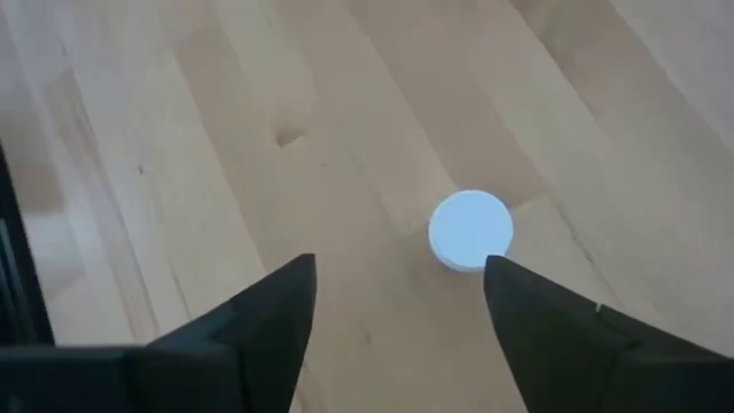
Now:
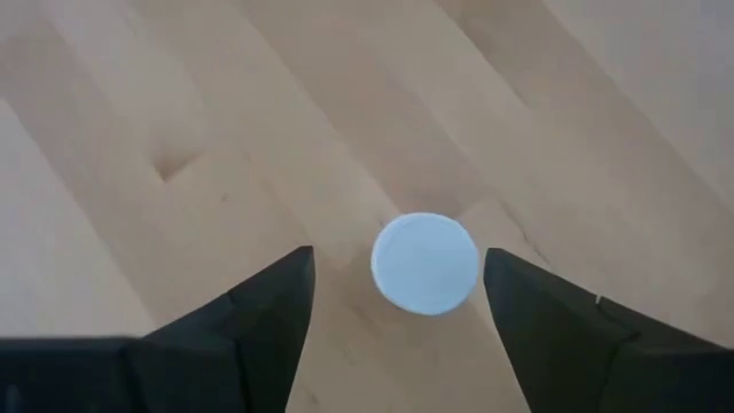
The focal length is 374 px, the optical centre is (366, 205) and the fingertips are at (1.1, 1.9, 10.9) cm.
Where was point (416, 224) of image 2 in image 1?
[468, 198]
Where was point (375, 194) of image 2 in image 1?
[442, 179]
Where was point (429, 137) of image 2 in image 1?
[497, 136]
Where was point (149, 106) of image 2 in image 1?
[276, 89]
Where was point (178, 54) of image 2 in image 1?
[302, 50]
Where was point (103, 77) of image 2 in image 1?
[247, 64]
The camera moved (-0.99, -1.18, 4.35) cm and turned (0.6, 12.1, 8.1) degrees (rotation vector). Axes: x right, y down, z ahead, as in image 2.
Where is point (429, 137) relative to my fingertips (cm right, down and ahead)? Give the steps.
Same point in image 1: (497, 136)
Lens distortion: small
Corrected for the turn = (497, 136) rotated by (-0.6, -12.1, -8.1) degrees = (403, 132)
Shift in x = 403 - 429 = -26 px
Pixels from centre = 403 - 366 = 37 px
Depth = (focal length * move right - pixels from centre * move ahead) / shift = (374 * (-0.99) - 37 * 4.35) / (-26) = (-370.26 - 160.95) / (-26) = -531.21 / (-26) = 20.4 cm
Right of the camera = (x - centre x) * depth / focal length = (429 - 366) * 20.4 / 374 = 3.4 cm
Down from the camera = (y - centre y) * depth / focal length = (137 - 205) * 20.4 / 374 = -3.7 cm
From the fingertips = (right, down, depth) - fingertips = (3.4, -3.7, 20.4) - (1.1, 1.9, 10.9) = (2.3, -5.6, 9.5) cm
If I closed now, would that point be between the fingertips? no
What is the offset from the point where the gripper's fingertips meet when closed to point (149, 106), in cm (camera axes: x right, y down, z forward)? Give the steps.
Same point in image 1: (276, 89)
Lens distortion: small
Corrected for the turn = (276, 89) rotated by (-0.6, -12.1, -8.1) degrees = (170, 105)
Shift in x = 170 - 149 = 21 px
Pixels from centre = 170 - 366 = -196 px
Depth = (focal length * move right - pixels from centre * move ahead) / shift = (374 * (-0.99) - (-196) * 4.35) / 21 = (-370.26 - (-852.6)) / 21 = 482.34 / 21 = 23.0 cm
Right of the camera ~ -13.5 cm
Down from the camera ~ -6.2 cm
From the fingertips = (right, down, depth) - fingertips = (-13.5, -6.2, 23.0) - (1.1, 1.9, 10.9) = (-14.6, -8.1, 12.1) cm
If I closed now, would that point be between the fingertips? no
